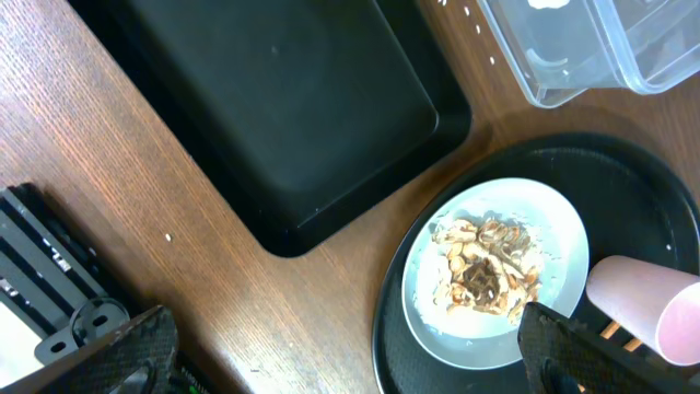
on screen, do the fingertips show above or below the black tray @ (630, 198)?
below

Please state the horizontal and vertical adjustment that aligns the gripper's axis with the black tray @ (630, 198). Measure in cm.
28.3 cm right; 8.5 cm down

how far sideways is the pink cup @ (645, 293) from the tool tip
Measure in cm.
25.5 cm right

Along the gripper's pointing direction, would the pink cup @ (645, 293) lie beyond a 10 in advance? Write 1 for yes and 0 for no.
0

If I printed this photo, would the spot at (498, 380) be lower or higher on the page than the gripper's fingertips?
lower

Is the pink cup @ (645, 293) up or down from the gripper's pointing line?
down

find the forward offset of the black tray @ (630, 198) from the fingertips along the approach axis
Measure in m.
0.250 m

